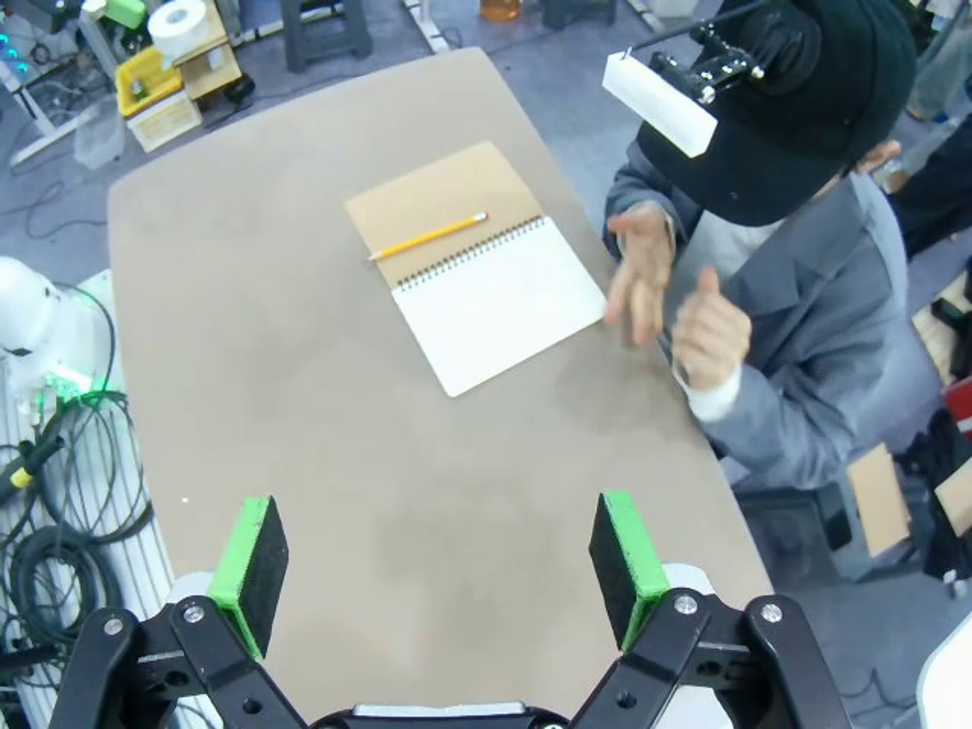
Question: Quick check: width of the notebook at 501,289 in centimetres? No need to be exact. Format: JSON
Answer: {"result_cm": 20}

